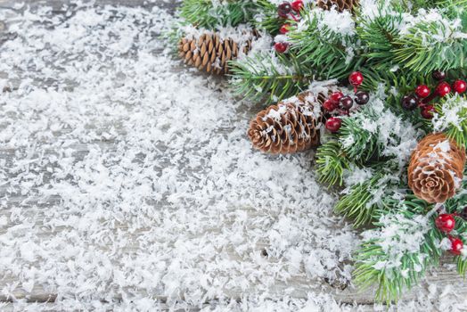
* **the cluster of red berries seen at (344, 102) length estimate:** 4.8 cm
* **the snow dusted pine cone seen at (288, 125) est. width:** 4.0 cm
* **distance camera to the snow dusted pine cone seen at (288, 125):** 57.9 cm
